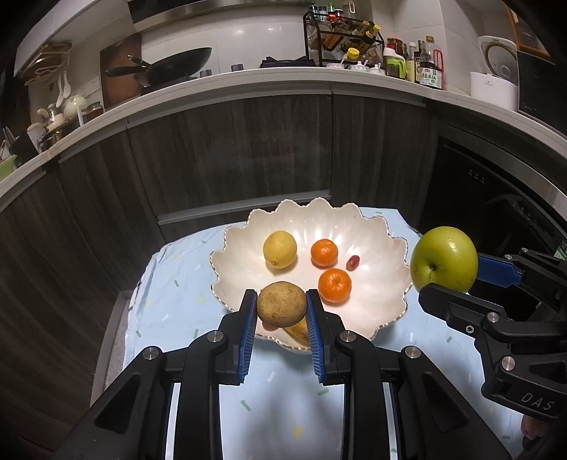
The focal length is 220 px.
Q1. How far away from the viewer does the small tan fruit seen at (282, 302) sit?
A) 67mm B) 105mm
A1. B)

Q2. How wide should I open the fingers to get around the small tan fruit seen at (282, 302)?
A) 25mm B) 40mm
A2. A)

Q3. How far does the white scalloped bowl lie from the point of view of this shot?
A) 445mm B) 275mm
A3. B)

Q4. For my lab report, what is the width of the yellow lemon seen at (280, 246)?
A) 24mm B) 11mm C) 51mm
A4. C)

Q5. Find the distance between the yellow lemon seen at (280, 246) and the camera.
A) 178mm B) 98mm C) 588mm D) 324mm
A5. D)

